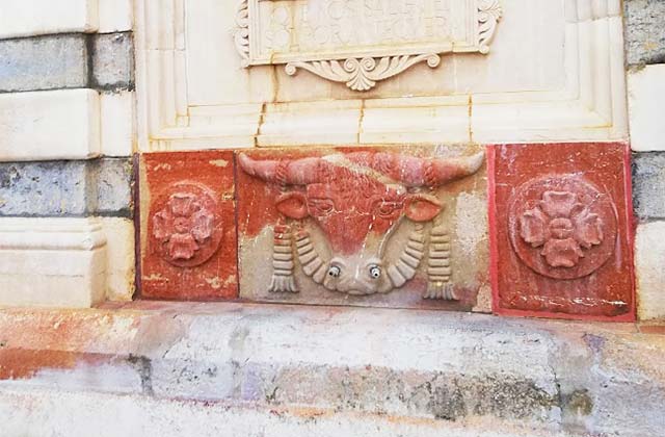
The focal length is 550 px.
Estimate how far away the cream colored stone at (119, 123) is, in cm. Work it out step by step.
Edges: (117, 92), (118, 156)
Real size: about 35.6 cm
Size in the image = sqrt((118 - 117)^2 + (156 - 92)^2) = 64 px
Depth = focal length * real size / size in the image = 550 * 35.6 / 64 = 305.9 cm
